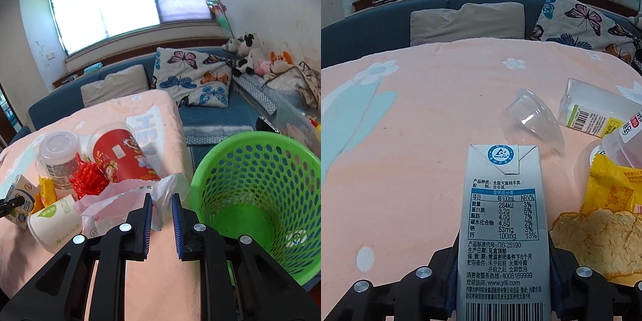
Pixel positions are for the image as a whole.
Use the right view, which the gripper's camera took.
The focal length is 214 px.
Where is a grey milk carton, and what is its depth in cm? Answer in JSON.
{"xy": [504, 238], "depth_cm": 9.0}
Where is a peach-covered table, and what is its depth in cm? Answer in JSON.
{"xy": [364, 186], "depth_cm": 17.7}
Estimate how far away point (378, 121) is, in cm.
23.0
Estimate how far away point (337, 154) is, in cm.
19.9
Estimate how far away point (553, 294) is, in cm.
7.3
